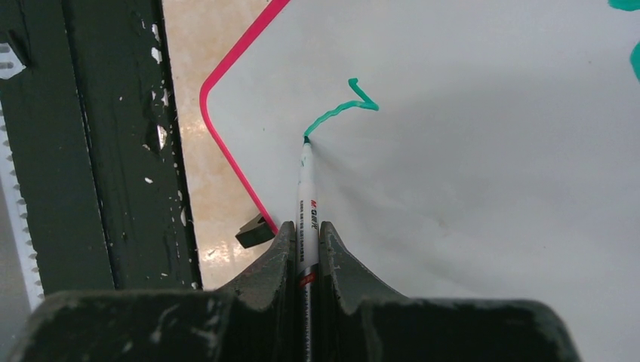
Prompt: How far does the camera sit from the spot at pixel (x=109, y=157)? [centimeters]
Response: Estimated at 24.9 centimeters.

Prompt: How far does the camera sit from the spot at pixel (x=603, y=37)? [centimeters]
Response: Estimated at 9.3 centimeters.

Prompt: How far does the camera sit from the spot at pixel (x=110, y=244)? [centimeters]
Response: Estimated at 25.7 centimeters.

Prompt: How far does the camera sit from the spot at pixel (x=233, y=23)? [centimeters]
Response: Estimated at 24.5 centimeters.

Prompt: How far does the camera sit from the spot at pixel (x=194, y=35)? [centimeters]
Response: Estimated at 24.4 centimeters.

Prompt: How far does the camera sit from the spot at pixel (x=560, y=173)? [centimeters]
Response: Estimated at 11.6 centimeters.

